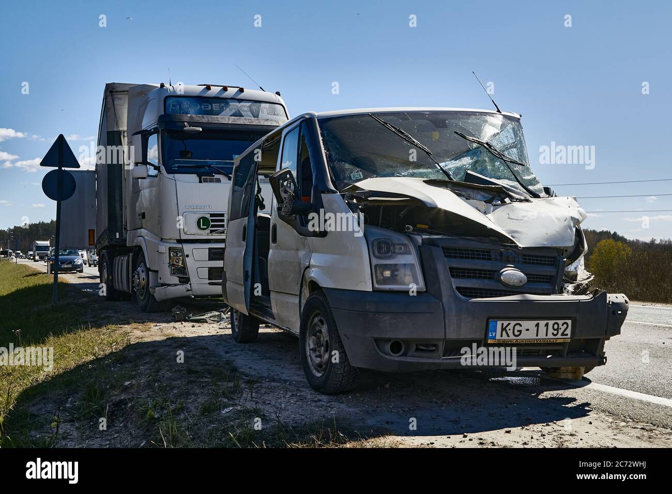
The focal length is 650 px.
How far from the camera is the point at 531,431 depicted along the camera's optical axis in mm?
3955

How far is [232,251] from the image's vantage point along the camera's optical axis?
770 centimetres

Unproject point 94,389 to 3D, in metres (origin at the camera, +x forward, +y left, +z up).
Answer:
(5.75, 2.13, -1.25)

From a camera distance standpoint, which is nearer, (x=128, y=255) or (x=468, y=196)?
(x=468, y=196)

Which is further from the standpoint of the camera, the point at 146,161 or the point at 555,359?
the point at 146,161

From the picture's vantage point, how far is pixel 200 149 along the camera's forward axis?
34.3 ft

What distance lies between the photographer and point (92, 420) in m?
5.12

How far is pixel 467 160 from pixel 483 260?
1233 millimetres

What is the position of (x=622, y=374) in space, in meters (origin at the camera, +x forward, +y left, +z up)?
(5.68, -2.49, -1.11)

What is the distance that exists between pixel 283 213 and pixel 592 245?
260cm

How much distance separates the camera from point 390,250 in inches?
173

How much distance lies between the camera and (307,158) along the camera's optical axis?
17.7 feet

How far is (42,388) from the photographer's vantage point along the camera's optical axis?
6008mm

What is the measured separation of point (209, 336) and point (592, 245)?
507 centimetres

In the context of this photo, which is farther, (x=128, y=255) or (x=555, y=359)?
(x=128, y=255)

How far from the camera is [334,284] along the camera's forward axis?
4707 mm

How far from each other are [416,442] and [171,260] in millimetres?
7502

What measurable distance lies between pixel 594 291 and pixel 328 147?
90.1 inches

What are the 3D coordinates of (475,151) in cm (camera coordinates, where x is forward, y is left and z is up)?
(552, -118, 81)

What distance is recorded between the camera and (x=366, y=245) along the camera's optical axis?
441 centimetres

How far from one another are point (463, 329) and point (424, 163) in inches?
61.9
